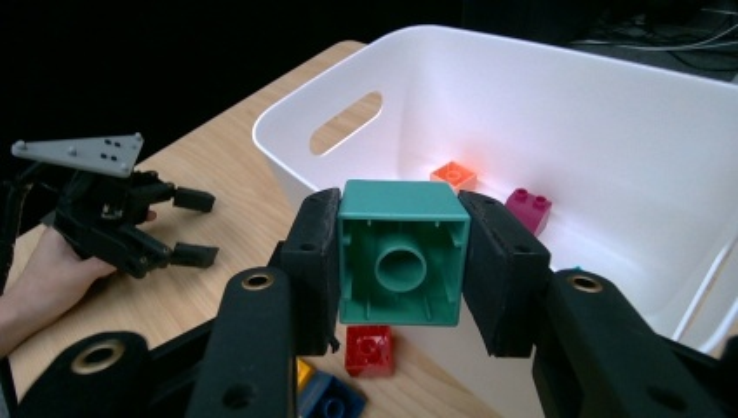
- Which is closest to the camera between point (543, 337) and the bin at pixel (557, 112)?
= point (543, 337)
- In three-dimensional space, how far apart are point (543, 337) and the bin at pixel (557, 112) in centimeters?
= 23.9
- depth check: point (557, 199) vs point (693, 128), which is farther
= point (557, 199)
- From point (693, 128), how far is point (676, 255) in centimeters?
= 9.1
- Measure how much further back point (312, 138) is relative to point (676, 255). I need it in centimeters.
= 22.8
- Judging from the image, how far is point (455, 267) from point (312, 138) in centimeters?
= 41.1
